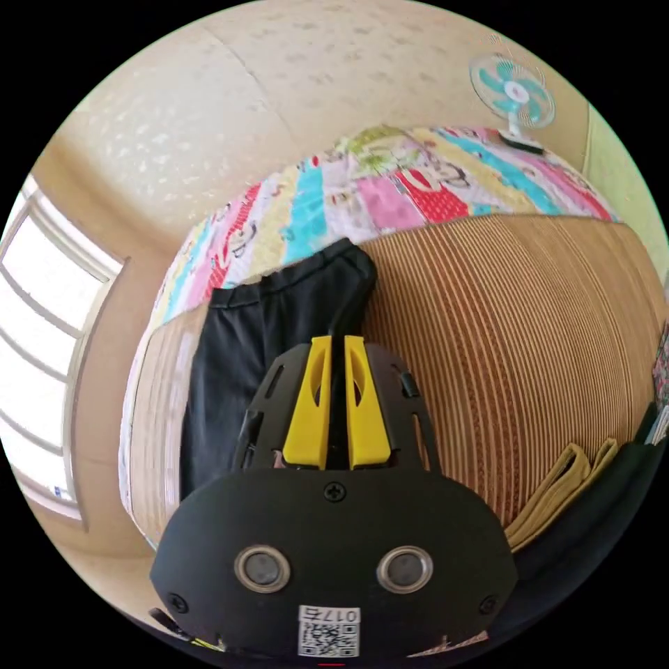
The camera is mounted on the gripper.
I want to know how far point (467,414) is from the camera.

Around 6.7 inches

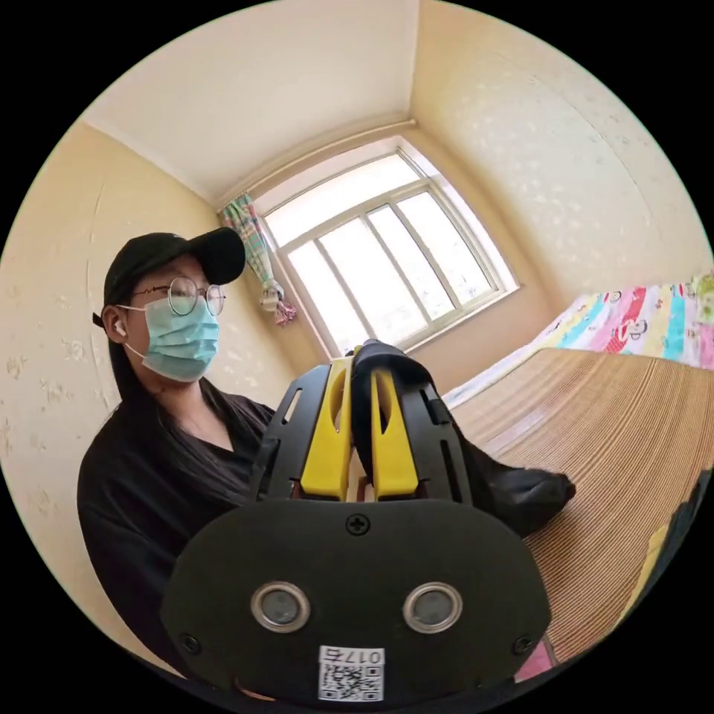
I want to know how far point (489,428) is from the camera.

Around 28.2 inches

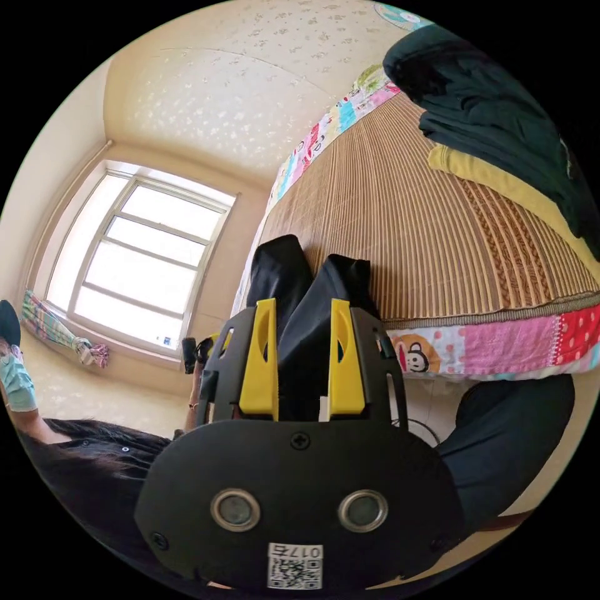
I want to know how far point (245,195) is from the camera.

Around 61.8 inches

